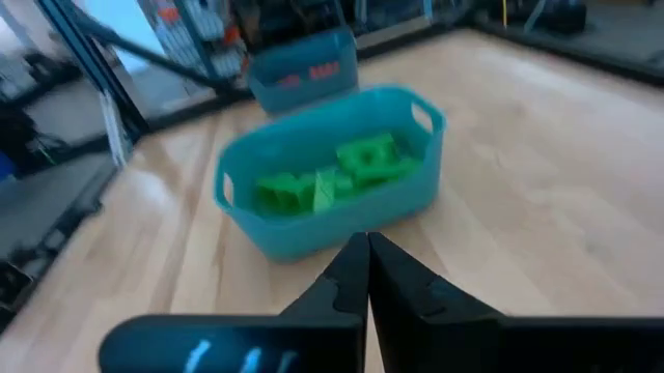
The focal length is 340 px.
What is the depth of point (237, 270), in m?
0.311
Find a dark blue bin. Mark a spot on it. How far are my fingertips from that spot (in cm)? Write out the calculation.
Where the fingertips would meet: pixel (366, 245), depth ~ 10.9 cm
Dark blue bin: pixel (284, 66), depth ~ 66.7 cm
Ahead = object depth - fingertip depth = 66.7 - 10.9 = 55.8 cm
Right of the fingertips ~ -10.9 cm
Down from the fingertips ~ -26.0 cm
Distance = sqrt(ahead**2 + right**2 + down**2) = sqrt(55.8**2 + (-10.9)**2 + (-26.0)**2) = 62.5 cm
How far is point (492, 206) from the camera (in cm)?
28.9
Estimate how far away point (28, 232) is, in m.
0.470
